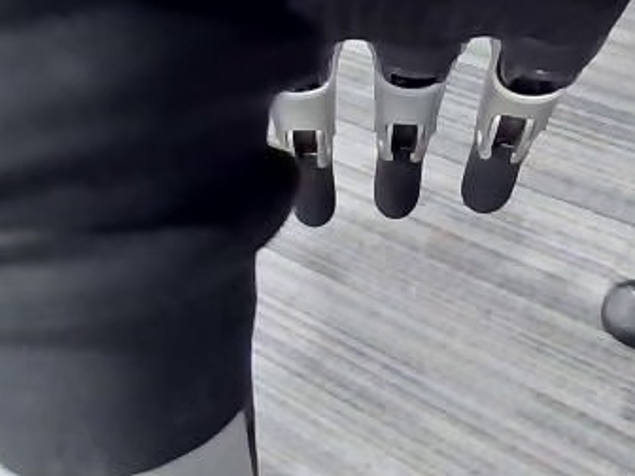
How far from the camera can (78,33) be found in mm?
42

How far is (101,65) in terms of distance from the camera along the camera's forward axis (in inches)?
1.72

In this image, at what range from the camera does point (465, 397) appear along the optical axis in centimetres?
56.9

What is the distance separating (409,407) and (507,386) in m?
0.106

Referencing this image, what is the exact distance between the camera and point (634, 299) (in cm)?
48.5

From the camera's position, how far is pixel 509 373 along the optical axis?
1.823 ft

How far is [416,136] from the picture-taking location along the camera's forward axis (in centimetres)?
16.9

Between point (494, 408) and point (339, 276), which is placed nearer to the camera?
point (494, 408)

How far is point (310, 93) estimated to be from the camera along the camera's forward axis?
0.462 feet

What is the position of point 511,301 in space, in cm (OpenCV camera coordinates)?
(19.9, 6.6, 57.0)

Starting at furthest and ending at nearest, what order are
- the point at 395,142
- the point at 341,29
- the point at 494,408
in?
the point at 494,408 → the point at 395,142 → the point at 341,29

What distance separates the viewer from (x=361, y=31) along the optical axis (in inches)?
3.25

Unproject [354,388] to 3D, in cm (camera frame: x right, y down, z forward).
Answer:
(4.1, 16.8, 62.1)

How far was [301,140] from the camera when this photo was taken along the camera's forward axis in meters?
0.157

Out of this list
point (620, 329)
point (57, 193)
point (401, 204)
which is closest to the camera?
point (57, 193)

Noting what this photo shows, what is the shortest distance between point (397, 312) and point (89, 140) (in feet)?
1.929

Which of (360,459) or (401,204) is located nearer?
(401,204)

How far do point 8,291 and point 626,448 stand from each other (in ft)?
1.918

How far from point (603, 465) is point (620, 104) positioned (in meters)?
0.357

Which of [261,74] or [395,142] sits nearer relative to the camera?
[261,74]

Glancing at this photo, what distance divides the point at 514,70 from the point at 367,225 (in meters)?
0.540

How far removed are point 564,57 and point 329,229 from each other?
574 millimetres

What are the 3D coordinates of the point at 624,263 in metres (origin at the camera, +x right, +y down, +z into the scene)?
(0.300, 0.025, 0.535)
